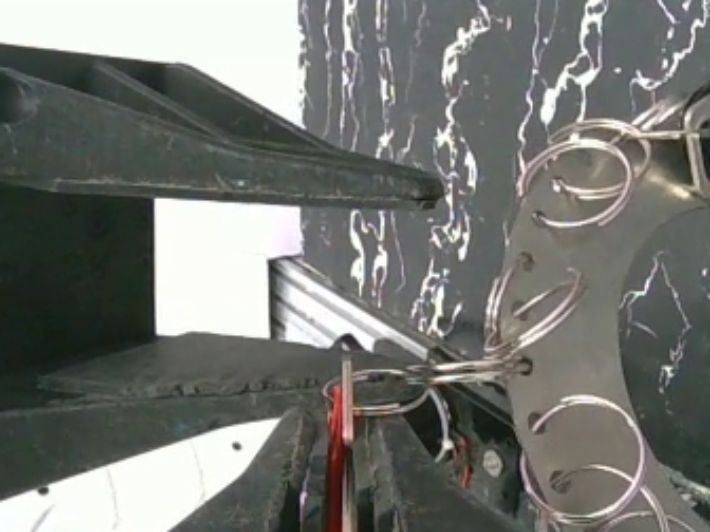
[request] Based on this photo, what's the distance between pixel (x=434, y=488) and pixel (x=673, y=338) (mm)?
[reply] 373
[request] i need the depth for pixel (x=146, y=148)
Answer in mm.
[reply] 146
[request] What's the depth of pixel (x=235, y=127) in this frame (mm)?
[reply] 188
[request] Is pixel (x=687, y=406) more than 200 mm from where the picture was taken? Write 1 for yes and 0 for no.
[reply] 1
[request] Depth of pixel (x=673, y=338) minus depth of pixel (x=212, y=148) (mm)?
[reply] 287
